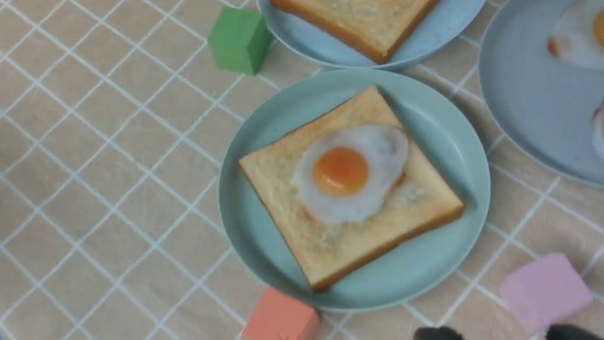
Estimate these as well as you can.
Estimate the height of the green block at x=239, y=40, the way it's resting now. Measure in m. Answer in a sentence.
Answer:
It's 0.033 m tall.
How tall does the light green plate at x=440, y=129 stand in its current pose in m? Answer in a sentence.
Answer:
It's 0.015 m tall.
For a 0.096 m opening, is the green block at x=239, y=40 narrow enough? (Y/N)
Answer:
Y.
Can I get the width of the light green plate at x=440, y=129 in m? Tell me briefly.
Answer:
0.186 m, roughly.
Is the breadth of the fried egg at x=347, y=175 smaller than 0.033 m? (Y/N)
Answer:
N.
